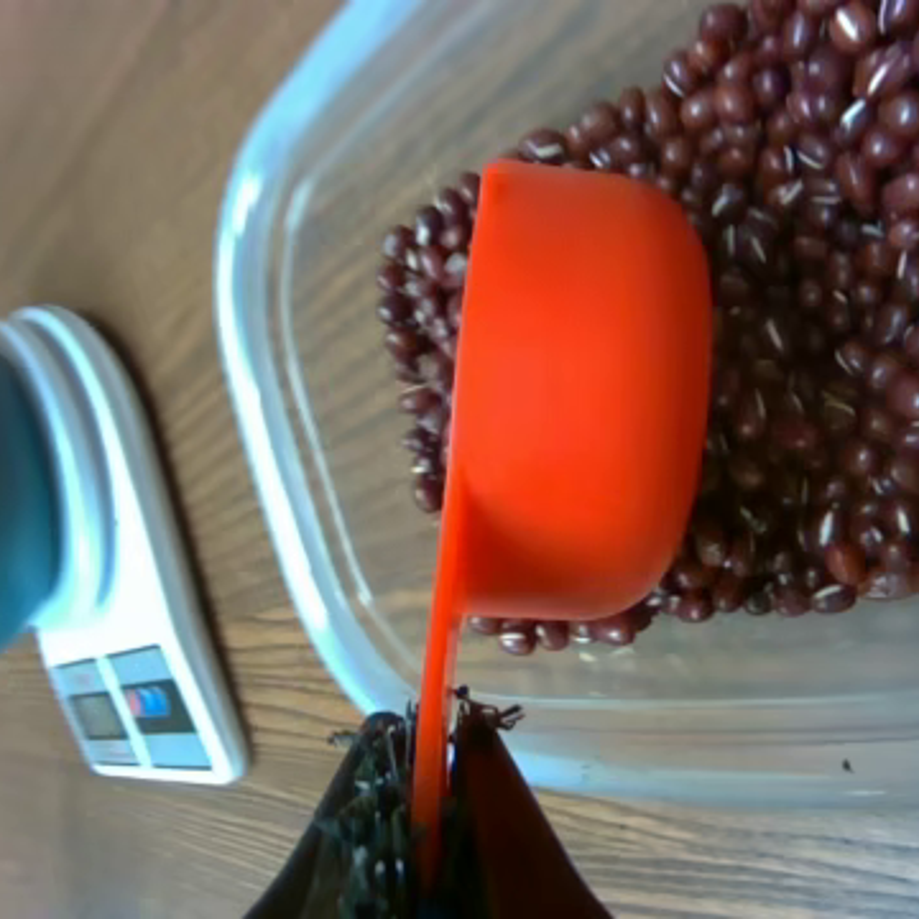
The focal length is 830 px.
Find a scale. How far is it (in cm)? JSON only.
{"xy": [126, 639], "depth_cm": 34.8}
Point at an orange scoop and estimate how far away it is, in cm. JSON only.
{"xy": [585, 345], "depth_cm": 9.7}
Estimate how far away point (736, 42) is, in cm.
12.6
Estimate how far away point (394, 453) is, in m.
0.241
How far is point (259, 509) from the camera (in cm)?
29.9
